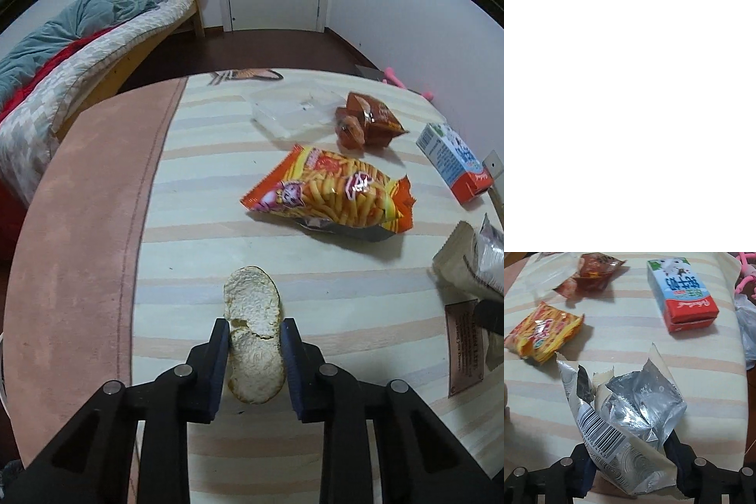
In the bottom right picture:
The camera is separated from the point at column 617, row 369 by one hundred fifty-nine millimetres.
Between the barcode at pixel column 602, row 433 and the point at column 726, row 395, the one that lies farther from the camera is the point at column 726, row 395.
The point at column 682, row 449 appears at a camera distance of eighty-five millimetres.
